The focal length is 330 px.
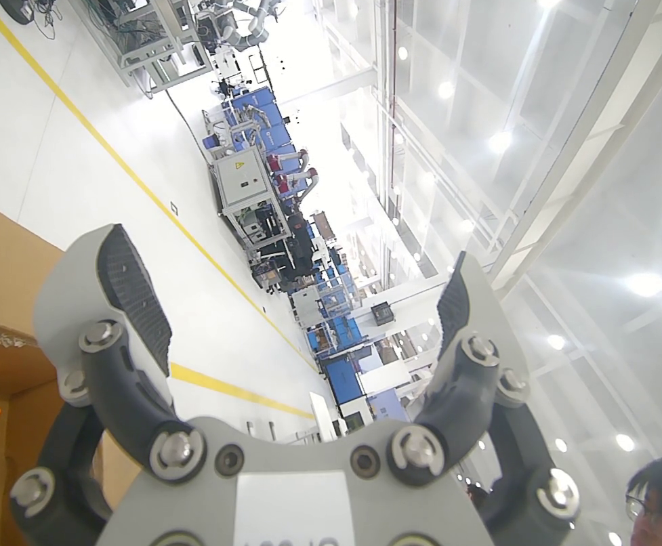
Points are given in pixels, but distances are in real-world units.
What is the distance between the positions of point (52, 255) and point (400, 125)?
7444mm

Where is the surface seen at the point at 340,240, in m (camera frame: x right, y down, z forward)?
(0.241, -0.858, 8.407)

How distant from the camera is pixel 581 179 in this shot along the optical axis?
3.822 metres

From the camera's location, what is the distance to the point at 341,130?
7.948m

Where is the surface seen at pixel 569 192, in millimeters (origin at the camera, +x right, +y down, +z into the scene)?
(2922, -982, 3995)

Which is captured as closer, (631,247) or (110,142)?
(110,142)

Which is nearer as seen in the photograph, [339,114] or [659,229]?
[659,229]

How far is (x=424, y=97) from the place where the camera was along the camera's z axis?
19.682 ft

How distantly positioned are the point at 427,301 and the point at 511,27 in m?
5.980

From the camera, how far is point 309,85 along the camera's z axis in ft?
24.870

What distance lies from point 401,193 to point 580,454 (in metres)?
6.289

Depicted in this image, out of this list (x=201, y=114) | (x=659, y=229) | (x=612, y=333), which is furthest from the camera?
(x=201, y=114)

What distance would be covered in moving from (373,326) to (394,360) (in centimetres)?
112.4

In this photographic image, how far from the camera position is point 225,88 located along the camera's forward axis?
22.108 ft

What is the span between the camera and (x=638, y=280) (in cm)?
393.5

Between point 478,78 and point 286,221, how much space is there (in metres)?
3.688

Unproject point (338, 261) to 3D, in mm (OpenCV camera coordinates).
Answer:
(179, -290, 8153)

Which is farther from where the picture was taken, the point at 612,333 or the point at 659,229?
the point at 612,333

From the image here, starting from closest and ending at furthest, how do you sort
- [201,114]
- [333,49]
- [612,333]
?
1. [612,333]
2. [201,114]
3. [333,49]

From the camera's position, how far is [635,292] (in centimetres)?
403.5

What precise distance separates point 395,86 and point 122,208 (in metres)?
6.335

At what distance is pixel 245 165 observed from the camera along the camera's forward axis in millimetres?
4909

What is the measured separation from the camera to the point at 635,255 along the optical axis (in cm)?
383.7
